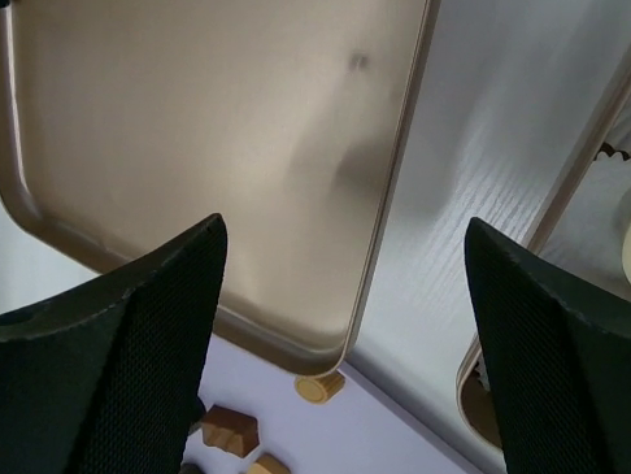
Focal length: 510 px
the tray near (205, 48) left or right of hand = left
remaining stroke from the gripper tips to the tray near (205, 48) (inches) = 2.6
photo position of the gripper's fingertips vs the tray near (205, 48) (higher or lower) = lower
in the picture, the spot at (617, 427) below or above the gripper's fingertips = below
